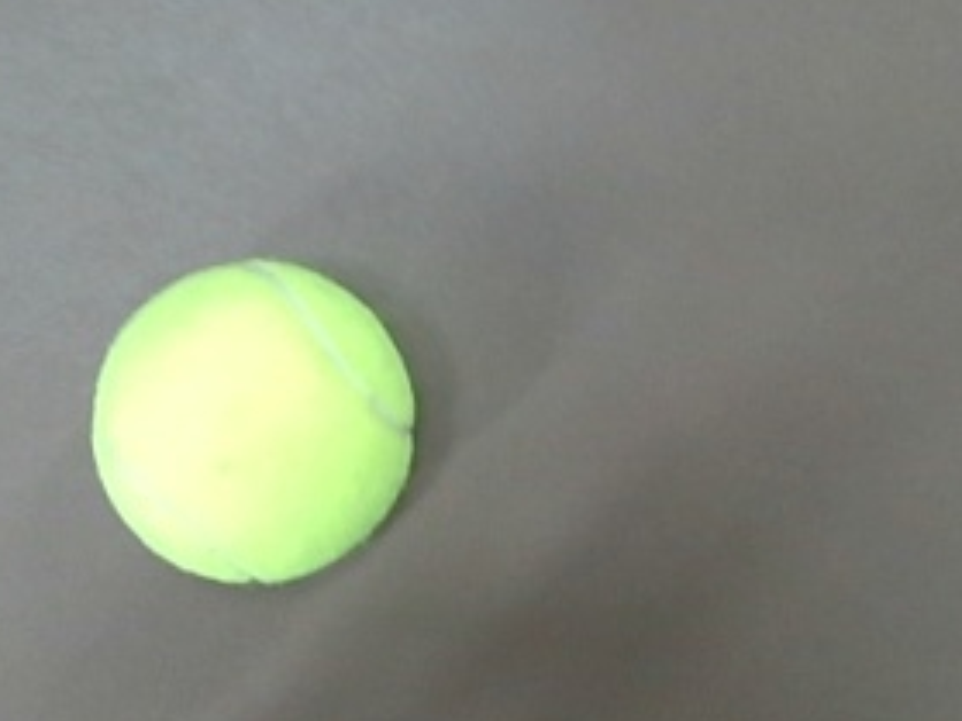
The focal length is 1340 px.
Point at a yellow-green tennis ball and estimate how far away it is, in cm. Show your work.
Position in the image: (253, 388)
Edge pixels: (253, 260), (253, 581)
Size in the image = 581 - 260 = 321 px
Physical size ~ 6.3 cm
Depth = focal length * physical size / size in the image = 1340 * 6.3 / 321 = 26.3 cm
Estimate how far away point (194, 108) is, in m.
0.296
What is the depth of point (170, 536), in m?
0.265
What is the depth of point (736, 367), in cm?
30.4
